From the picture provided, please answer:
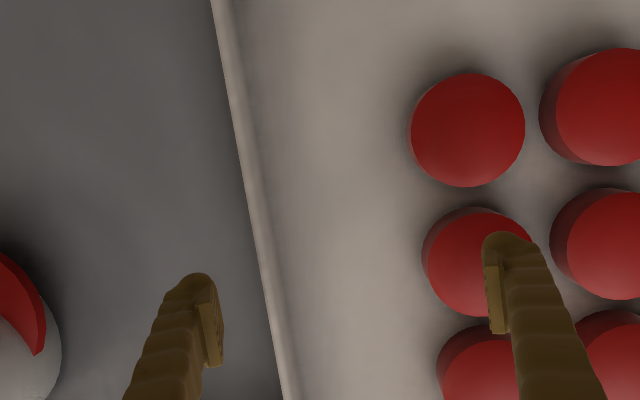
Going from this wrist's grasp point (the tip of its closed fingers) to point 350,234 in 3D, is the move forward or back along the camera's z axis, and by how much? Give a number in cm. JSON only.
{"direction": "forward", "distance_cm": 5.1}

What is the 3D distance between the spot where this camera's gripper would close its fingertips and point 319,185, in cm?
7.6

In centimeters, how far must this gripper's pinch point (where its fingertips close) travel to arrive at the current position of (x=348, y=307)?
6.4

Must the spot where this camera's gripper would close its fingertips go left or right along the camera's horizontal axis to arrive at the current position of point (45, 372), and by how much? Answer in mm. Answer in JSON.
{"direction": "left", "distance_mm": 209}

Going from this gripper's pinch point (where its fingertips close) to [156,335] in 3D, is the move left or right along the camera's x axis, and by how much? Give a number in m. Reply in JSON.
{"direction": "left", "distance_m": 0.081}

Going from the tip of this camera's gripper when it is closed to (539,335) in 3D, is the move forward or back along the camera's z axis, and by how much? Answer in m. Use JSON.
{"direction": "back", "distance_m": 0.106}

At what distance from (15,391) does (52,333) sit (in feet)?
0.141

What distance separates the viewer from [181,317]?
0.182 meters

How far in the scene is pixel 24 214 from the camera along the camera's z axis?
0.977 feet

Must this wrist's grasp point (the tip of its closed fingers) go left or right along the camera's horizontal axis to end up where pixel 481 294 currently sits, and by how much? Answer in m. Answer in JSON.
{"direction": "right", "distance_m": 0.083}

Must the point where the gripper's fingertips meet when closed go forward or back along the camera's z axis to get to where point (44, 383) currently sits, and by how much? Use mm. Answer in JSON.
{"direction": "forward", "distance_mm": 66}

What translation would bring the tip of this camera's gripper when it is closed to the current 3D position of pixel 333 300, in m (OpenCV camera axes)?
(-0.006, 0.021, 0.058)

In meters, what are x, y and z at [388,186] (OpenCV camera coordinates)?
(0.045, -0.009, 0.273)

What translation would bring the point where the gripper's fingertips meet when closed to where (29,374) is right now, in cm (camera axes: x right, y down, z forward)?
(-20.9, 6.8, 4.8)

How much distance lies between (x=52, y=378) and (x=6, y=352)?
5.5 centimetres

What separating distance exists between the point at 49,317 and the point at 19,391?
0.050 metres

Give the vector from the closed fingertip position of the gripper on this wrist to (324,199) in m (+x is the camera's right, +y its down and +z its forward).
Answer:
(-0.013, -0.048, 0.048)

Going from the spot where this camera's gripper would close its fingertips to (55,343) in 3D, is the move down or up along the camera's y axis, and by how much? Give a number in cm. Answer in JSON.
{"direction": "down", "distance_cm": 5.6}

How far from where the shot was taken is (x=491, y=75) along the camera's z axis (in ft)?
0.849

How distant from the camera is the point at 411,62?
10.26 inches
